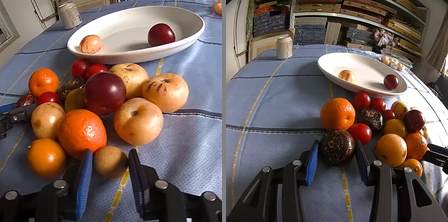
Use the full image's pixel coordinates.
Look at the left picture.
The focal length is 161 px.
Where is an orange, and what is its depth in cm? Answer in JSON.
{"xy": [82, 131], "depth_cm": 12.5}
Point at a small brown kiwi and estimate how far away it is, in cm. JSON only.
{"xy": [111, 163], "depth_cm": 11.5}
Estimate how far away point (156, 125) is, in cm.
12.7
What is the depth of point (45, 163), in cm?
12.7
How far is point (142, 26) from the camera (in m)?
0.312
